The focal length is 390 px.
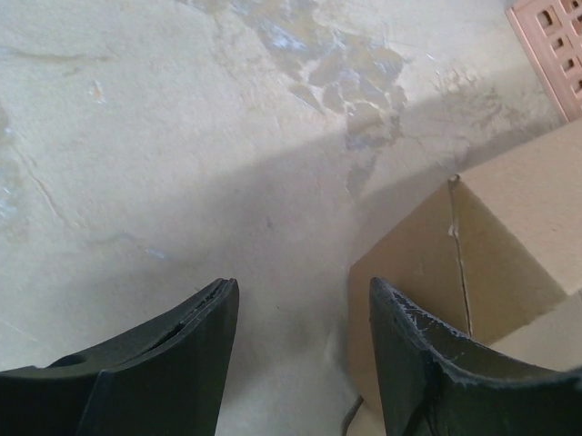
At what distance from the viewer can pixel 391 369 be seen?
100 mm

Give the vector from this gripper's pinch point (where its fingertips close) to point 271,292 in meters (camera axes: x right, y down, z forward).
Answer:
(-0.013, 0.008, 0.036)

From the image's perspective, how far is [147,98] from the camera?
0.18 meters

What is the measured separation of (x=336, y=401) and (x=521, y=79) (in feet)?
1.03

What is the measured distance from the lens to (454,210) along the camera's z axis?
0.416 ft

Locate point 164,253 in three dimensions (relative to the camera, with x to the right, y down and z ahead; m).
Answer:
(-0.053, 0.015, 0.168)

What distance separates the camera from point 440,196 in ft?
0.43

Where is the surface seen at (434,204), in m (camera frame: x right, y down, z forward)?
(0.051, -0.005, 0.135)

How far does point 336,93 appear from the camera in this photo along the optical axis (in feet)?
0.76

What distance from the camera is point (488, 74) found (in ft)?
1.01

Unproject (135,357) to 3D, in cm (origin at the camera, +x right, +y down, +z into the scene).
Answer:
(-3.0, 2.7, 7.7)

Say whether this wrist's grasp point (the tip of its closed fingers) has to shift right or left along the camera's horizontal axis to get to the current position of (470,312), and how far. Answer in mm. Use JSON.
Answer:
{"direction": "right", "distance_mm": 55}

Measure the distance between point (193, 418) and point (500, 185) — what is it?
0.11 metres

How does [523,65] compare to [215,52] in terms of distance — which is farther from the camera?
[523,65]

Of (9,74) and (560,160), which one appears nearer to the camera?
(560,160)

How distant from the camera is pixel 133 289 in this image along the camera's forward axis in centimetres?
16.0

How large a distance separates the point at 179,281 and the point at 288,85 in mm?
120

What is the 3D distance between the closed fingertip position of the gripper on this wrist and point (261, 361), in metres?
0.05

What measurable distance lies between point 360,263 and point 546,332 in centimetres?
17.6

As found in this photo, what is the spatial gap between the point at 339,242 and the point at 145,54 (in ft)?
0.43

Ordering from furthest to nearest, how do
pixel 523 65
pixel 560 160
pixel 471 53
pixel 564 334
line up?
pixel 523 65 → pixel 471 53 → pixel 564 334 → pixel 560 160

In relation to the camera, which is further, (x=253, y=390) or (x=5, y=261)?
(x=253, y=390)

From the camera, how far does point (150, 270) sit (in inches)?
6.48

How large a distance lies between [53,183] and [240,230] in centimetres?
7.6

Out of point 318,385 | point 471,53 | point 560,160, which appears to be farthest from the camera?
point 471,53

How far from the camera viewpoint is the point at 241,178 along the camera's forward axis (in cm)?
19.1

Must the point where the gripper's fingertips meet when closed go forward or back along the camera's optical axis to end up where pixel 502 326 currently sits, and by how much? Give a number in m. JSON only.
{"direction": "back", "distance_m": 0.033}
